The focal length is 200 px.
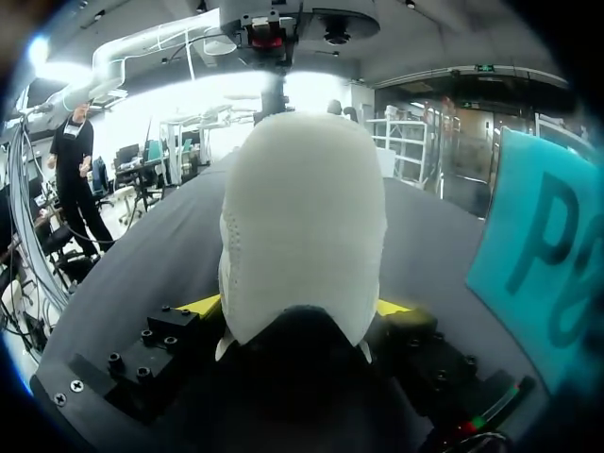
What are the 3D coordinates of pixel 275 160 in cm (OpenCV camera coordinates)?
(-0.6, -2.0, 5.5)

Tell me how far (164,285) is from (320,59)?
5441 millimetres

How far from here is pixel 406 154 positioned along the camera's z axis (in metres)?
3.63

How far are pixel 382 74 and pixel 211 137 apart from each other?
13.932ft

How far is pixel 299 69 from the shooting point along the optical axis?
11.855ft

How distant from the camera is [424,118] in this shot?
2.56 meters

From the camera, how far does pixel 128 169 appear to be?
1510 millimetres

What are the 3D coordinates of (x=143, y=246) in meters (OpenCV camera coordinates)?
(-0.197, 0.023, 0.204)

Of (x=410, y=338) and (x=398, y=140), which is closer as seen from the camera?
(x=410, y=338)

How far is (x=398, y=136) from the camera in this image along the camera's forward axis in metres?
3.56

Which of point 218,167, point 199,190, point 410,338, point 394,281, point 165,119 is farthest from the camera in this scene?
point 165,119

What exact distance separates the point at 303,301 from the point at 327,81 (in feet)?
18.03

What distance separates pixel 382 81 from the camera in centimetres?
361.3

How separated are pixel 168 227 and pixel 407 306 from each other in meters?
0.31

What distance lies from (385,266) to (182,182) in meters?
2.59

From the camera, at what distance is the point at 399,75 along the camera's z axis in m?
3.03

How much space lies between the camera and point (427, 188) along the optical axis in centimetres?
298.6

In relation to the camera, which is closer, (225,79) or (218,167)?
(218,167)

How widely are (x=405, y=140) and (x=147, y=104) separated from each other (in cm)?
542.2

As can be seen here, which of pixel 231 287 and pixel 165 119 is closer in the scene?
pixel 231 287

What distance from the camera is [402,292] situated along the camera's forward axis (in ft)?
0.48

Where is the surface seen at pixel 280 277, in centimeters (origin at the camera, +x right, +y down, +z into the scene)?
(-0.5, 1.5, 6.1)

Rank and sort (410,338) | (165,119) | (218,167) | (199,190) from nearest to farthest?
(410,338) → (199,190) → (218,167) → (165,119)
